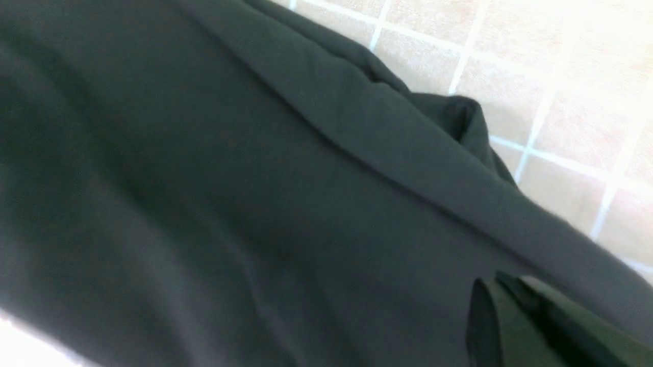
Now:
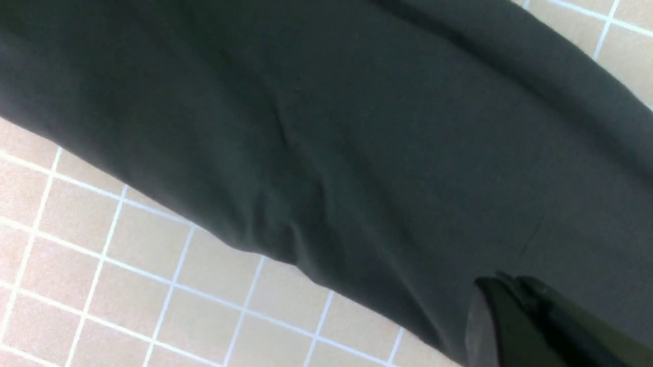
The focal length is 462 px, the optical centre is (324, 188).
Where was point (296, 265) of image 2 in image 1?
out of view
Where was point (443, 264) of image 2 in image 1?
out of view
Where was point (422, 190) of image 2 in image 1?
out of view
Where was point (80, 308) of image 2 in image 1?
out of view
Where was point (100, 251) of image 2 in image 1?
out of view
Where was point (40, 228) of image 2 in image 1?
out of view
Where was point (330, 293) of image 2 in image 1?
out of view
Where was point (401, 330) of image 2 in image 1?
out of view
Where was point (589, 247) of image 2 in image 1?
out of view
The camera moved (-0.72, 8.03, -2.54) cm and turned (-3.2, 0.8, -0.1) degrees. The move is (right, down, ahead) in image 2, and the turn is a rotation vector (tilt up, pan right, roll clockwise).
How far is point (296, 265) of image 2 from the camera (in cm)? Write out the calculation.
Match in image 1: out of view, so can't triangulate
Depth by eye ≈ 28.4 cm
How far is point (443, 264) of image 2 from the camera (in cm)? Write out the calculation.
Match in image 1: out of view, so can't triangulate
Depth by eye ≈ 27.9 cm
